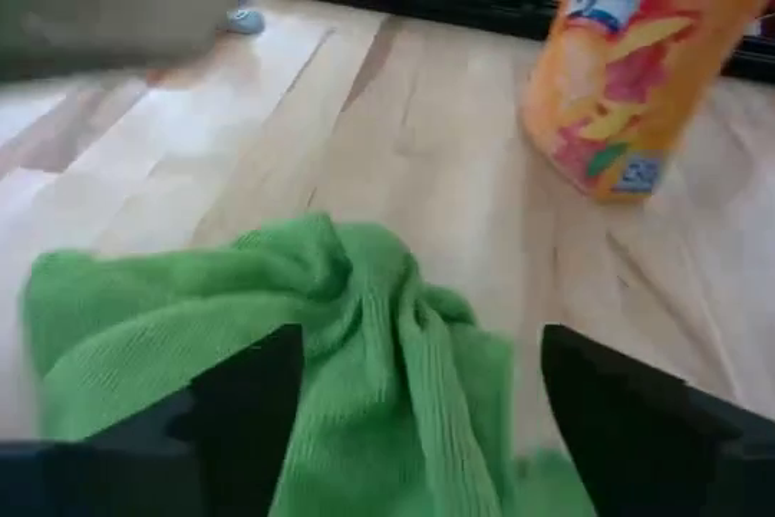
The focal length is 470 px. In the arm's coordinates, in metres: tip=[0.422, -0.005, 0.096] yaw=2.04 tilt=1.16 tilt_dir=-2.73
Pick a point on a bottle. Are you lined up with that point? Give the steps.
Bottle: pixel (636, 52)
Where the gripper would land if lowered straight down: (372, 500)
Gap right in the image ≈ 0.130 m
Gap up in the image ≈ 0.200 m
Image right, in the arm's axes = (cos(yaw), sin(yaw)) = (cos(2.04), sin(2.04)) = (-0.452, 0.892)
Image up, in the arm's axes = (-sin(yaw), cos(yaw)) = (-0.892, -0.452)
Move = gap right * image right + gap up * image up = 0.130 * (-0.452, 0.892) + 0.200 * (-0.892, -0.452) = (-0.237, 0.026) m
New position = tip + move = (0.422, -0.005) + (-0.237, 0.026) = (0.185, 0.021) m
Distance to move = sqrt((-0.237)^2 + 0.026^2) = 0.238 m
Lined up (within 0.02 m)? 0.238 >= 0.02, so no
